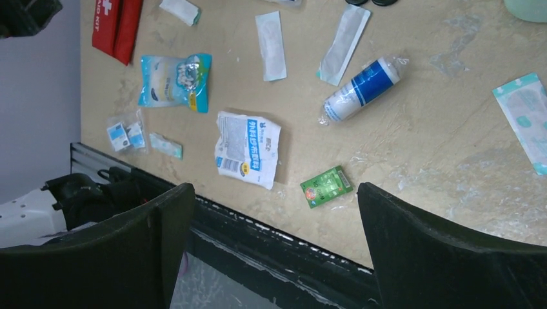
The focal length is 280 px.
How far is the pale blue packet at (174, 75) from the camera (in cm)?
47.1
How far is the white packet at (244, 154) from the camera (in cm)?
40.2
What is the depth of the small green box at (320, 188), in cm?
35.0
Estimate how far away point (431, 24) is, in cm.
28.0
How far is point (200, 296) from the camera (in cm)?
50.8
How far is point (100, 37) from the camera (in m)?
0.551
